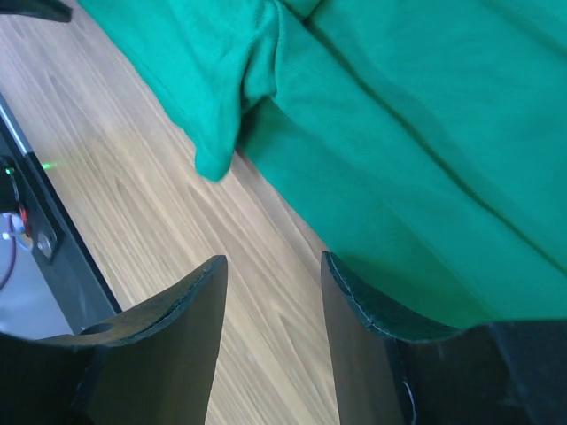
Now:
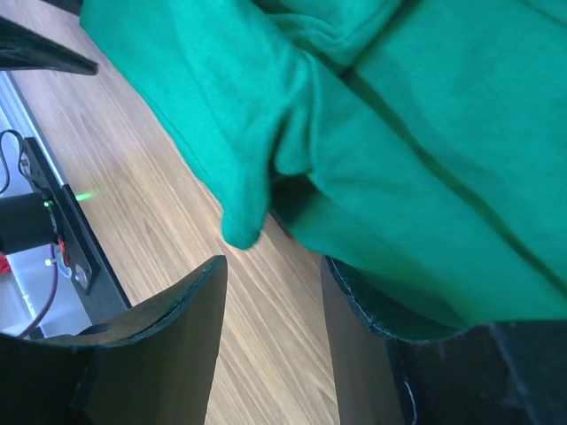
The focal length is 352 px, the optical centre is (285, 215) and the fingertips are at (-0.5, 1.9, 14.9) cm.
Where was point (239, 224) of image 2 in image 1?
[212, 152]
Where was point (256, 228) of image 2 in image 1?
[228, 153]
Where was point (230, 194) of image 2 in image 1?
[205, 124]
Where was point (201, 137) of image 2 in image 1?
[178, 79]
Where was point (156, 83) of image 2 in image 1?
[135, 33]
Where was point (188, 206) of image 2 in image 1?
[161, 158]
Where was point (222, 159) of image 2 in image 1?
[198, 96]
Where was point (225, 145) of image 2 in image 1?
[201, 82]
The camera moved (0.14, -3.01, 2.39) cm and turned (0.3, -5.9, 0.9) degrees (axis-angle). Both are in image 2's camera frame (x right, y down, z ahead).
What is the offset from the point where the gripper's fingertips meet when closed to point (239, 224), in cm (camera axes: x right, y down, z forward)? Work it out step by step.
Match in image 1: (212, 152)
Lens distortion: small
Corrected for the turn = (212, 152) rotated by (-0.3, 5.9, -0.9) degrees = (248, 156)
Parallax in y = 156 − 224 = -68 px
Pixels from centre = 156 − 215 = -59 px
Depth = (focal length × move down − pixels from centre × move ahead) / parallax = (352 × (-3.01) − (-59) × 2.39) / (-68) = (-1059.52 − (-141.01)) / (-68) = -918.51 / (-68) = 13.5 cm
Right of the camera = (x − centre x) × depth / focal length = (239 − 285) × 13.5 / 352 = -1.8 cm
Down from the camera = (y − centre y) × depth / focal length = (224 − 215) × 13.5 / 352 = 0.3 cm
From the fingertips = (right, down, depth) − fingertips = (-1.8, 0.3, 13.5) − (-0.5, 1.9, 14.9) = (-1.3, -1.6, -1.4) cm
Is that point where the fingertips would close? no
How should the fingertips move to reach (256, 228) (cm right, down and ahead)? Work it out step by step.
Match in image 1: (228, 153)
Lens distortion: small
Corrected for the turn = (228, 153) rotated by (-0.3, 5.9, -0.9) degrees = (264, 156)
Parallax in y = 156 − 228 = -72 px
Pixels from centre = 156 − 215 = -59 px
Depth = (focal length × move down − pixels from centre × move ahead) / parallax = (352 × (-3.01) − (-59) × 2.39) / (-72) = (-1059.52 − (-141.01)) / (-72) = -918.51 / (-72) = 12.8 cm
Right of the camera = (x − centre x) × depth / focal length = (256 − 285) × 12.8 / 352 = -1.1 cm
Down from the camera = (y − centre y) × depth / focal length = (228 − 215) × 12.8 / 352 = 0.5 cm
From the fingertips = (right, down, depth) − fingertips = (-1.1, 0.5, 12.8) − (-0.5, 1.9, 14.9) = (-0.6, -1.4, -2.1) cm
Is that point where the fingertips would close? no
